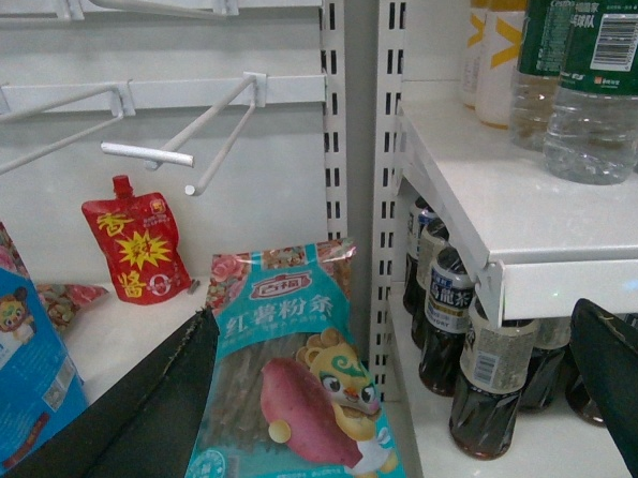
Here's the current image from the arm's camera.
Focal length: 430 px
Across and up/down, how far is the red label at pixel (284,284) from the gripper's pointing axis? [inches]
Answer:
The sideways and vertical offset from the gripper's axis to the red label at pixel (284,284) is 3.6 inches left and 10.1 inches down.
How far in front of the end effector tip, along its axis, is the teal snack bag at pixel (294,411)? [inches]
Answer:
Around 6.4 inches to go.
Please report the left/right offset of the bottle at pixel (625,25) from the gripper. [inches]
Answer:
6.0 inches right, more or less.
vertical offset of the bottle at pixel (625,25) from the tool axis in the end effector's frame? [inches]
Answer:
The up/down move of the end effector in its own frame that lines it up with the bottle at pixel (625,25) is 1.9 inches up.
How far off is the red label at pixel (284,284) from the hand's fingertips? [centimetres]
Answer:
The fingertips are 44.4 centimetres from the red label at pixel (284,284).
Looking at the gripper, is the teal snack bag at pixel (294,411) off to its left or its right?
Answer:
Left, that's it.
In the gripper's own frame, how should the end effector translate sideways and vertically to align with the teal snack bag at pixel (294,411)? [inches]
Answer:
To center the teal snack bag at pixel (294,411) on the tool axis, the gripper moves 2.3 inches left and 9.8 inches down.
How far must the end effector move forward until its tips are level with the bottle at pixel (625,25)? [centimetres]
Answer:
Still 20.3 centimetres.
